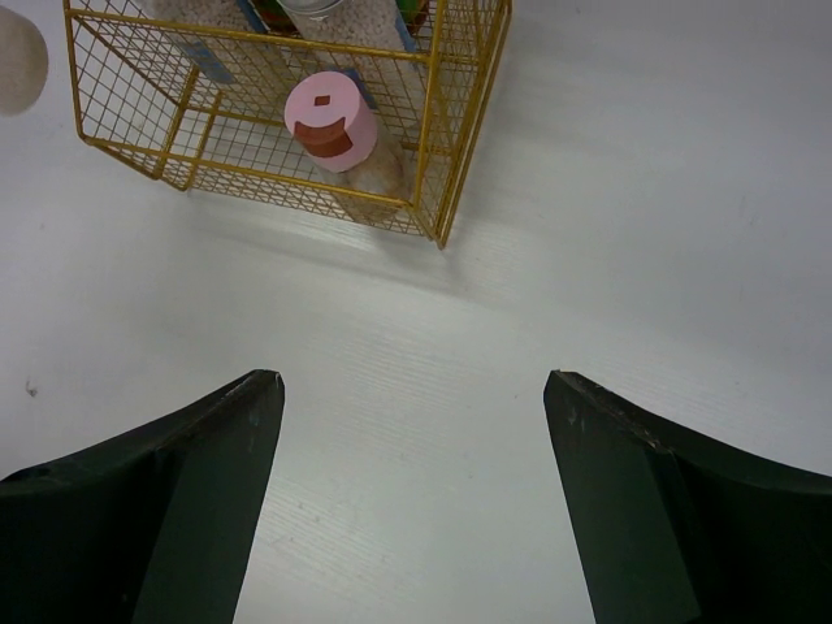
jaw tip to the pink-capped bottle near <330, 120> distance - 19.3 cm.
